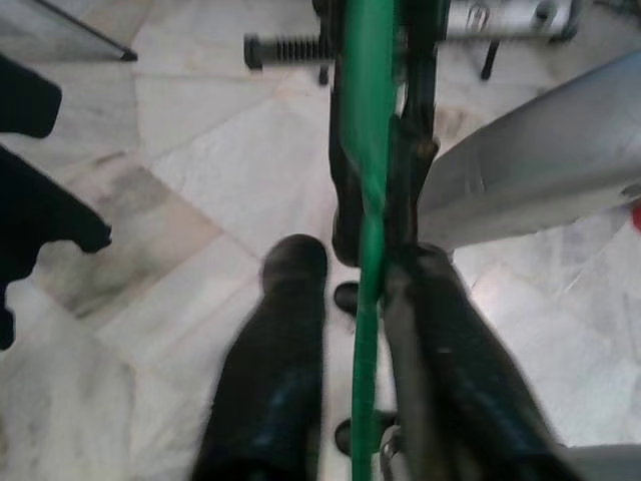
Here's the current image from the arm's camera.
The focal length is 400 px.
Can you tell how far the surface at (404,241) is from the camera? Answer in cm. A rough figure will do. about 10 centimetres
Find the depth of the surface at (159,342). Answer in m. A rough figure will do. about 0.75 metres
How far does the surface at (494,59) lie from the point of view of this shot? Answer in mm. about 1018 millimetres
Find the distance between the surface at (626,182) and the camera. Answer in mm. about 228 millimetres
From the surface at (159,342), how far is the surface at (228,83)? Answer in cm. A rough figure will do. about 59 centimetres
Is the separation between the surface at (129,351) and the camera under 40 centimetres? no
